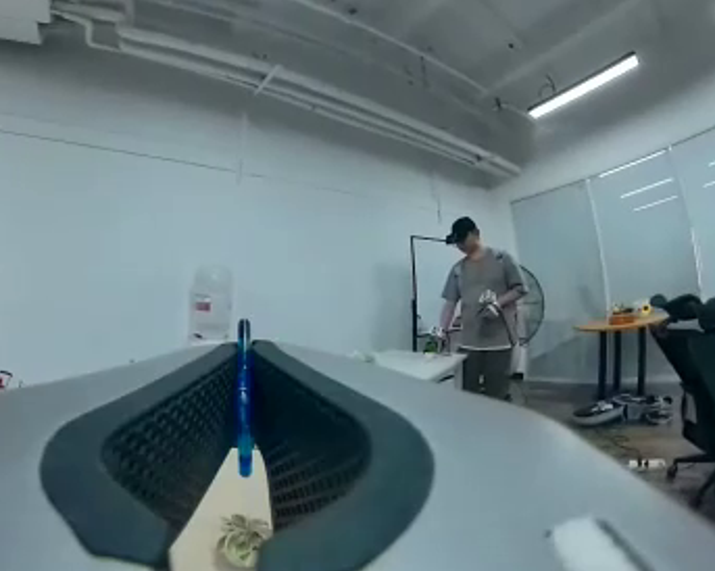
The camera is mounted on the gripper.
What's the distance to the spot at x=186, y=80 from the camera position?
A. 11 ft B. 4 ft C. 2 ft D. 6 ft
D.
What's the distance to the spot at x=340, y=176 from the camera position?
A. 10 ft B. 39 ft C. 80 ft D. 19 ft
A.
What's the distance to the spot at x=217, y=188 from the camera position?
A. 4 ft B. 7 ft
B.
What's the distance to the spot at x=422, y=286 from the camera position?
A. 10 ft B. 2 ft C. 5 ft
A.
